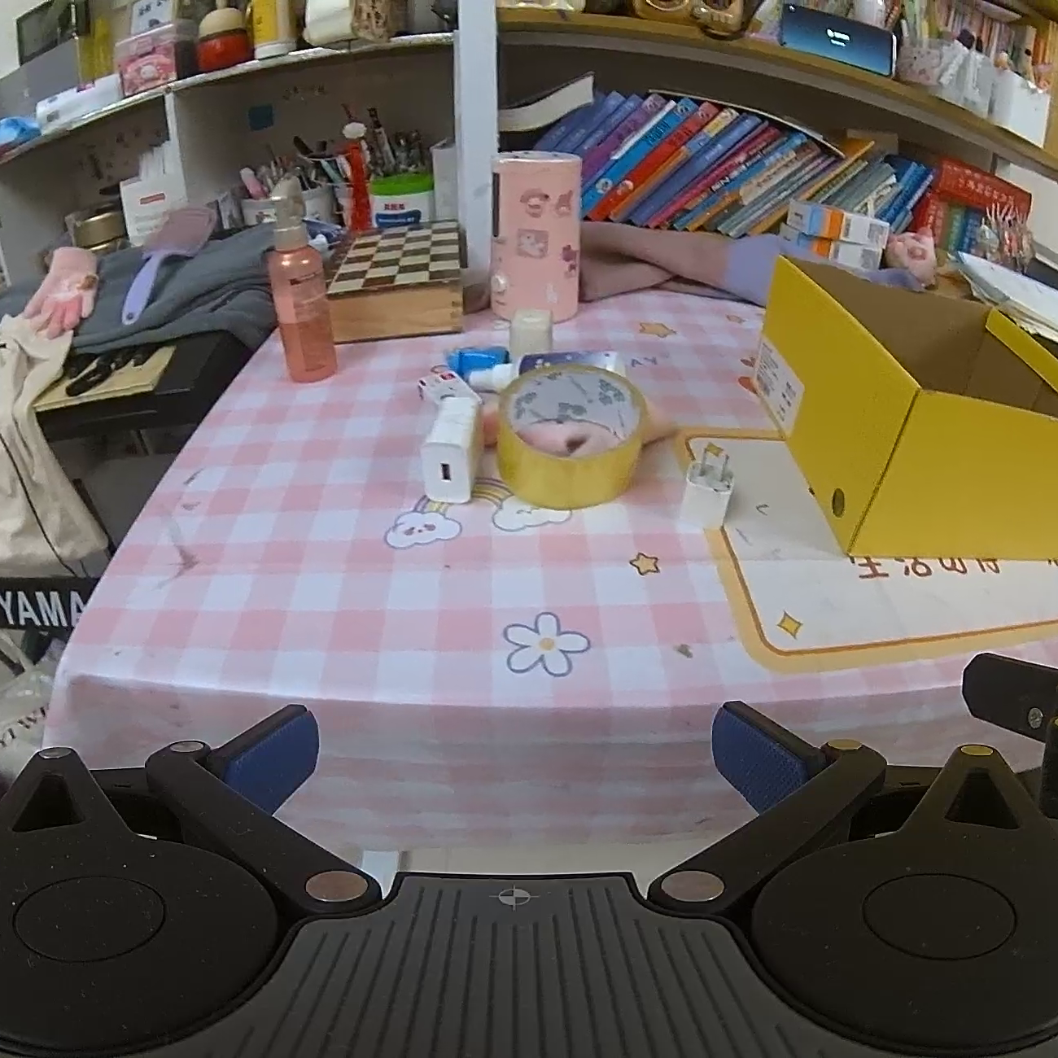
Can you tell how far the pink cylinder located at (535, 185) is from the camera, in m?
0.462 meters

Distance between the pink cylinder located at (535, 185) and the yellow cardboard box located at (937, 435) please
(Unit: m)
0.390 meters

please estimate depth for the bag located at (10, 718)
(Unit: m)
0.811 meters

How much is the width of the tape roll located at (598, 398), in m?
0.082 meters

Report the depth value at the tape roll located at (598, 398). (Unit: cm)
38.2 centimeters

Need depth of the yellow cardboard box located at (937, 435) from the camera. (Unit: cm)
26.4 centimeters

